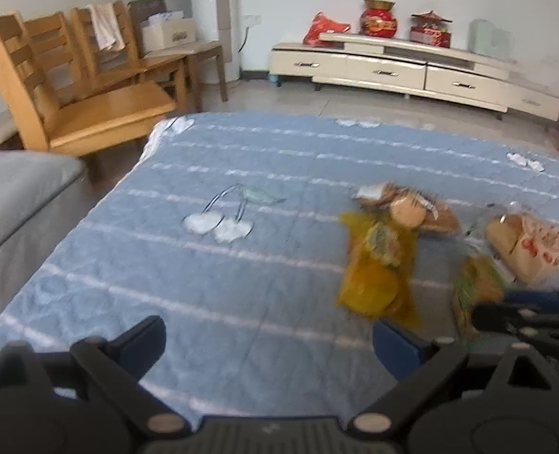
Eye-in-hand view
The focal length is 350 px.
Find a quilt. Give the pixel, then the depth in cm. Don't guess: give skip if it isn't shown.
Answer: (x=177, y=276), 26 cm
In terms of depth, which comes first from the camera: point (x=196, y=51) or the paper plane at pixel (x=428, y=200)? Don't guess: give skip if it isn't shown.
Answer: skip
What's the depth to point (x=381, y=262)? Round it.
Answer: Maybe 22 cm.
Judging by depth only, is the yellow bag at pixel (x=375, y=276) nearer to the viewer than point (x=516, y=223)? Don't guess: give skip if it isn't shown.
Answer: yes
